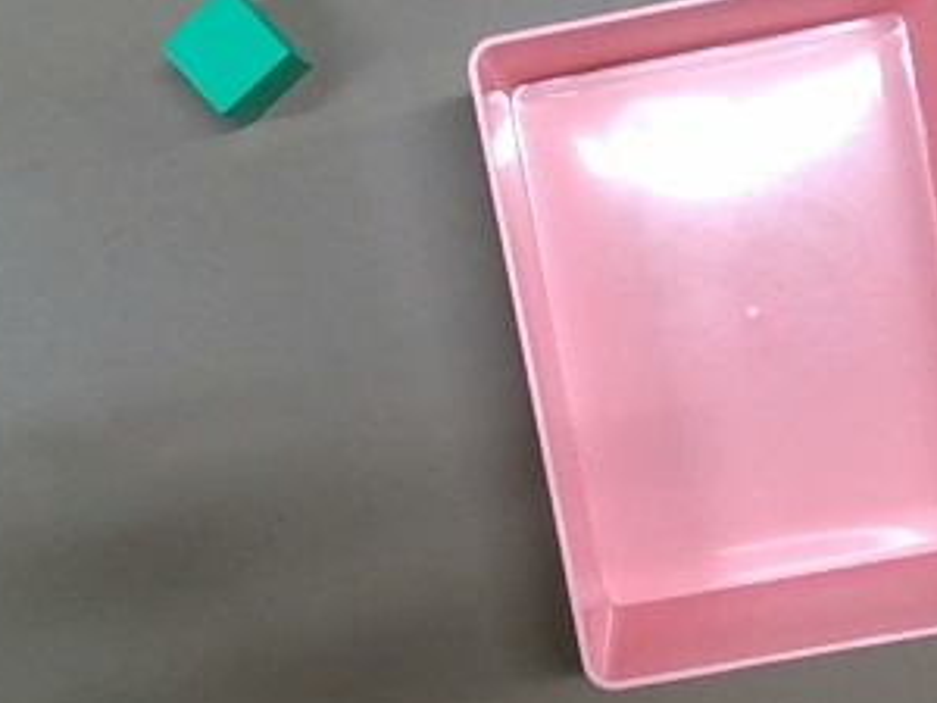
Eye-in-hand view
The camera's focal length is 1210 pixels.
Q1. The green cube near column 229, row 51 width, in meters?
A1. 0.057 meters.

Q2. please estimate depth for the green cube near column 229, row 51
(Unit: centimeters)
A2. 61.9 centimeters.

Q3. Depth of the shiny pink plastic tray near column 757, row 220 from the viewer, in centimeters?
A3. 66.4 centimeters.

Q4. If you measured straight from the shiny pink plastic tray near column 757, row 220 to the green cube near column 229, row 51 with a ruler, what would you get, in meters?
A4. 0.293 meters.

